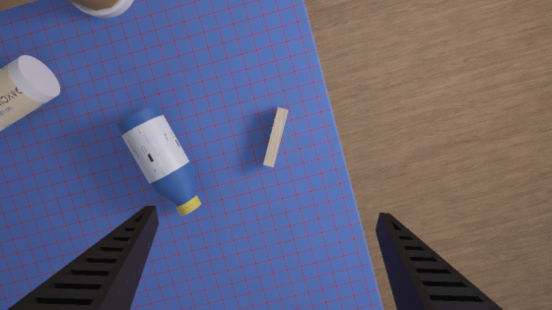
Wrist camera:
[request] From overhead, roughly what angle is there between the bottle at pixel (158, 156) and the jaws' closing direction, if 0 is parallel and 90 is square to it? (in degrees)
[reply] about 60 deg
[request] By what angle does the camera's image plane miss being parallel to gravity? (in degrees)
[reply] about 79 deg
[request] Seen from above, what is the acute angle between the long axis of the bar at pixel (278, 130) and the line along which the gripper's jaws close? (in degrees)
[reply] about 78 deg
